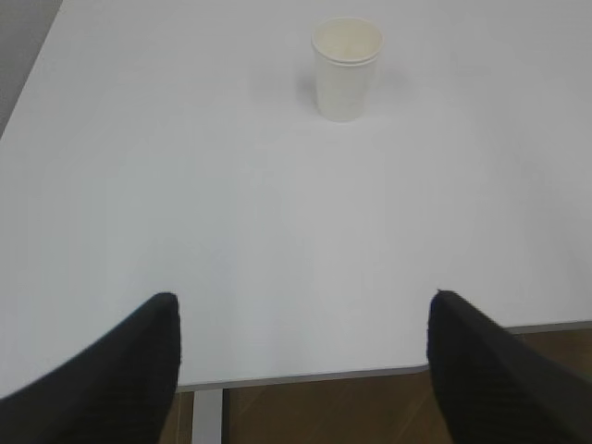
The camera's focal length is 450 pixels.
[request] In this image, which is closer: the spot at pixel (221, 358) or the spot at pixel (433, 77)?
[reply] The spot at pixel (221, 358)
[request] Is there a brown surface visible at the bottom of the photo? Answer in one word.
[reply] Yes
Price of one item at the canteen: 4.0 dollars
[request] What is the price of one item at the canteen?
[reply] The price of one item is 4.0 dollars.
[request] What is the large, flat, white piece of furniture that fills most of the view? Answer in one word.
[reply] Table
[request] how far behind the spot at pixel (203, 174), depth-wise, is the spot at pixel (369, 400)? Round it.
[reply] 52 cm
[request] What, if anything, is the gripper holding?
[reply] Nothing
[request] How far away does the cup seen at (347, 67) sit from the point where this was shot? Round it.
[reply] 44 cm
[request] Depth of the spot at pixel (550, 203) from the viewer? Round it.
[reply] 43 cm
